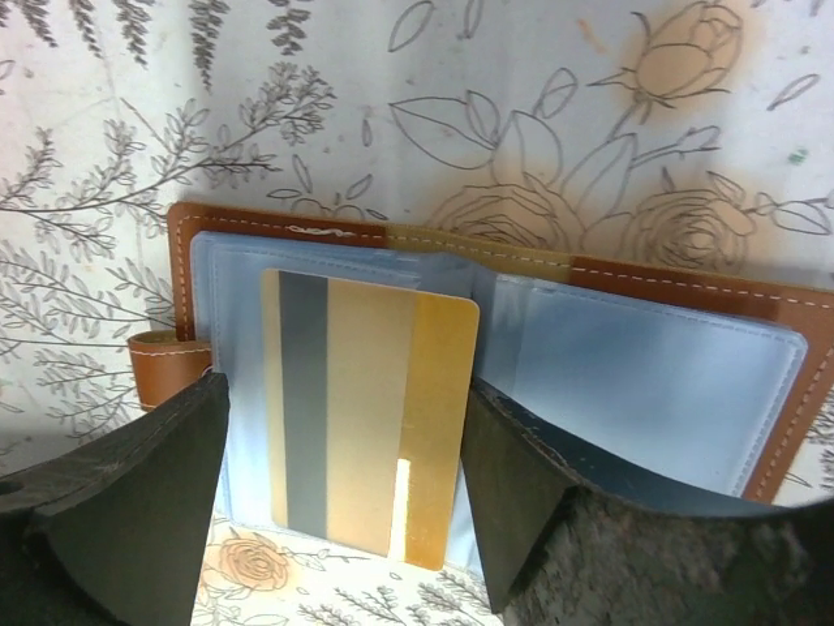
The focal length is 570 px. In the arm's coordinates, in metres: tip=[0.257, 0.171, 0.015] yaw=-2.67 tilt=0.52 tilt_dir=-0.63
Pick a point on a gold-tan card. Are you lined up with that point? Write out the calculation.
Gold-tan card: at (372, 344)
Where the gripper would land: (341, 388)
Gap right in the picture ~ 0.010 m
Gap up in the picture ~ 0.016 m
Picture right, in the arm's axes = (cos(yaw), sin(yaw)) = (cos(-2.67), sin(-2.67)) = (-0.891, -0.454)
Picture up, in the arm's axes = (-sin(yaw), cos(yaw)) = (0.454, -0.891)
Move = gap right * picture right + gap up * picture up = 0.010 * (-0.891, -0.454) + 0.016 * (0.454, -0.891) = (-0.002, -0.019) m
Target = tip + move = (0.257, 0.171) + (-0.002, -0.019) = (0.255, 0.152) m
Distance to move = sqrt((-0.002)**2 + (-0.019)**2) = 0.019 m
Lined up (within 0.02 m)? 0.019 < 0.02, so yes
